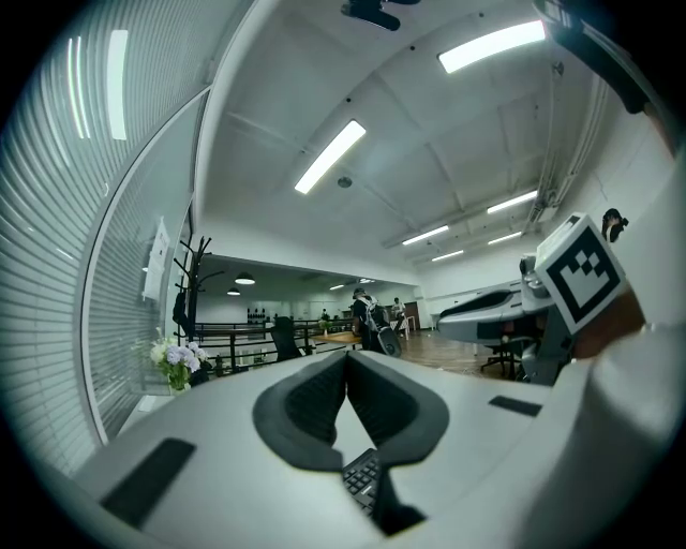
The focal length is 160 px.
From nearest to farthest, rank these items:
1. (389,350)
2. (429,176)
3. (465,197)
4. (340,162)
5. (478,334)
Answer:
(478,334)
(389,350)
(340,162)
(429,176)
(465,197)

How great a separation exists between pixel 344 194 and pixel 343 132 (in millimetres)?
1906

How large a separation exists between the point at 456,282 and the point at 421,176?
4221 mm

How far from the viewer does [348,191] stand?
311.4cm

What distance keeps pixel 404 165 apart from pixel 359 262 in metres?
2.572

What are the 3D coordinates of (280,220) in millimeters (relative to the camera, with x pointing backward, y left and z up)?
(-3017, 1262, 1067)

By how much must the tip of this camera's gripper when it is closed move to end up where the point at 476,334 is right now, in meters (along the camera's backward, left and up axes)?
(-0.023, -0.129, -0.009)

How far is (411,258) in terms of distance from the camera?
630.7 cm

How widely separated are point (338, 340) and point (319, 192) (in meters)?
2.788

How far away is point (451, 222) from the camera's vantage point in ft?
13.464

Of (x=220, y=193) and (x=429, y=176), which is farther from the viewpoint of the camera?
(x=429, y=176)

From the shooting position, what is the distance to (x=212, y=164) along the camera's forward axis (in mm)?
1550

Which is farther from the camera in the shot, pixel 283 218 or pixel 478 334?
pixel 283 218

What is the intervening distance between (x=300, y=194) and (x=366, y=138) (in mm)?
1617

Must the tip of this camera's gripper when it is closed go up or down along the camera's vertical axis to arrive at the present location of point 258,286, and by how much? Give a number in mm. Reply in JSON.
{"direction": "down", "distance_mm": 329}

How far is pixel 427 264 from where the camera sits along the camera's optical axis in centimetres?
592.0

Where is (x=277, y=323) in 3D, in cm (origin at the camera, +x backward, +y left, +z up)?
(-233.0, 102.4, -76.5)

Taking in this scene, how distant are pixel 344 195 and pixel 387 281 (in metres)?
3.061

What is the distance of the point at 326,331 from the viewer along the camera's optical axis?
284.2cm

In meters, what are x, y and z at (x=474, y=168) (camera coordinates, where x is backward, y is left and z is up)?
(-2.551, -2.821, 2.270)

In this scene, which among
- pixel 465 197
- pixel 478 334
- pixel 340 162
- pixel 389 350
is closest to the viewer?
pixel 478 334

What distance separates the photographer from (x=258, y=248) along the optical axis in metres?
2.638

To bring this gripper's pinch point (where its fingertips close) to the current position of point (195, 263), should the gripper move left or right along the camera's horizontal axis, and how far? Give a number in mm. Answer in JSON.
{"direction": "left", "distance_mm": 1060}

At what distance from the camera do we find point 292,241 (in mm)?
3122

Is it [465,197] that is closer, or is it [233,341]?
[233,341]

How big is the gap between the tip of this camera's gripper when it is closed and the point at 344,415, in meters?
0.657

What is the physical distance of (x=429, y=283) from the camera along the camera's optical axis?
580.4 centimetres
